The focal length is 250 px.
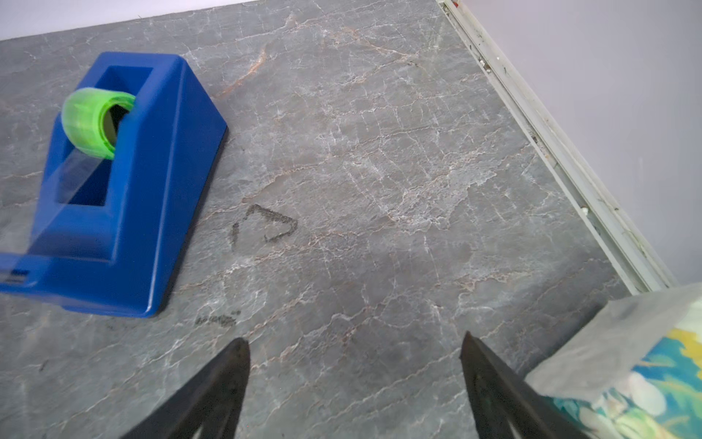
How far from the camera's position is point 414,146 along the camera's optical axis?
8.44 inches

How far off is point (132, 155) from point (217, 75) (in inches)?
6.23

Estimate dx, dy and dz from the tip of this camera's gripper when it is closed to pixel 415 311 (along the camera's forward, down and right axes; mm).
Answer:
(64, 11, 40)

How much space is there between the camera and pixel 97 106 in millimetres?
128

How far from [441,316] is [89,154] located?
0.730 feet

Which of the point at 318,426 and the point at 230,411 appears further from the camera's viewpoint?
the point at 318,426

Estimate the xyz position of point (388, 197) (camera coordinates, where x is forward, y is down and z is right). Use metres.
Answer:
(0.194, -0.010, 0.026)

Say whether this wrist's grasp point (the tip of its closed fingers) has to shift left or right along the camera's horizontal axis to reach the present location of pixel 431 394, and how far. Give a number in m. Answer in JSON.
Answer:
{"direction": "right", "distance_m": 0.045}

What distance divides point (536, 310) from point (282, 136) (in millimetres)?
227

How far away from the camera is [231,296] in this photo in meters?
0.163

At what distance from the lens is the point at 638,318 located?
0.118 m

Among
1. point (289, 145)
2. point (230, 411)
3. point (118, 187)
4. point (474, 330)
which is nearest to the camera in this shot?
point (230, 411)

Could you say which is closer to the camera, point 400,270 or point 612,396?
point 612,396

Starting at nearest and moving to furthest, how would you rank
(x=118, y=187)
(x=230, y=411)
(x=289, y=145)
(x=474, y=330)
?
(x=230, y=411) → (x=118, y=187) → (x=474, y=330) → (x=289, y=145)

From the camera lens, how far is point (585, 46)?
0.190m

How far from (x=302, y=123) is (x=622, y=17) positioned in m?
0.245

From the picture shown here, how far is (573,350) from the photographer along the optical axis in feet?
0.437

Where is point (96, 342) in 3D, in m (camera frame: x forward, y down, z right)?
(0.153, 0.076, -0.161)

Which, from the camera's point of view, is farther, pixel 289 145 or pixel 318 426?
pixel 289 145

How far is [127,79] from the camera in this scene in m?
0.161

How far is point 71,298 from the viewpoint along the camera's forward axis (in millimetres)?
113

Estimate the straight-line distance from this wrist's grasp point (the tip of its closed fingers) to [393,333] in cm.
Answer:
6.8

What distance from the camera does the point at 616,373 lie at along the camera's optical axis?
0.100m

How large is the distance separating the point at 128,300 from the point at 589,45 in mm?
350

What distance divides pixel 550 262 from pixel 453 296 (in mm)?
74

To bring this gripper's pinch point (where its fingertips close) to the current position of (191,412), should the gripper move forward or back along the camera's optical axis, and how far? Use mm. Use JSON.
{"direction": "back", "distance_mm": 31}

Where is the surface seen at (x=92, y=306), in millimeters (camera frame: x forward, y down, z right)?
(130, 47, -139)
